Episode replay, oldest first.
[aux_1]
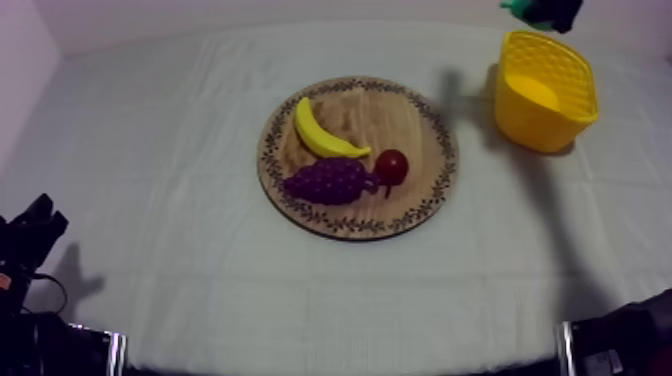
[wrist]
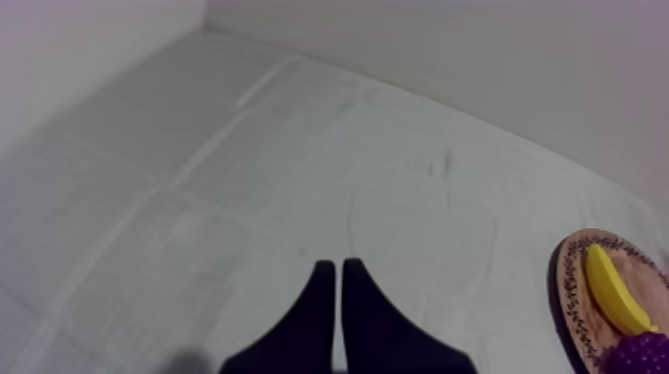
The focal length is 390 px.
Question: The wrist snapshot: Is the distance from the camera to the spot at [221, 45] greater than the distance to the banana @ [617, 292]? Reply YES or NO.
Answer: YES

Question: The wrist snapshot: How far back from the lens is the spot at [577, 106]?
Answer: around 581mm

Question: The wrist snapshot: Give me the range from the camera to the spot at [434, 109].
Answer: around 633mm

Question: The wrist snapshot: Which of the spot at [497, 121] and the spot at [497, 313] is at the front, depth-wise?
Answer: the spot at [497, 313]

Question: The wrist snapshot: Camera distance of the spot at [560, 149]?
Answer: around 635mm

